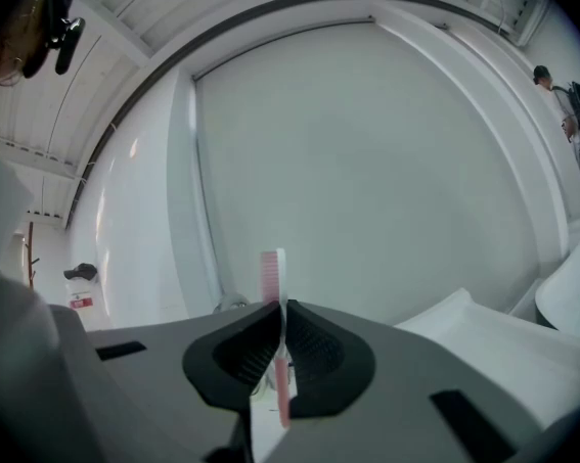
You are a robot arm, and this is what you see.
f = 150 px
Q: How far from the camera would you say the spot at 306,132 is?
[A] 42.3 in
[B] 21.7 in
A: B
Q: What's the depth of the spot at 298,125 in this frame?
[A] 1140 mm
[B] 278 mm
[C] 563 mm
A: C
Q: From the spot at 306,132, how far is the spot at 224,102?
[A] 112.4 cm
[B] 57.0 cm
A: B
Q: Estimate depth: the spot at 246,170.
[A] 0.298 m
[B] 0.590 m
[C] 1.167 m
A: B
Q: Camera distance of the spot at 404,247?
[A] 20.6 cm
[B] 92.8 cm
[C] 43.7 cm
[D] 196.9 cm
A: C
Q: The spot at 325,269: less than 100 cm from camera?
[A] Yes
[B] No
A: A
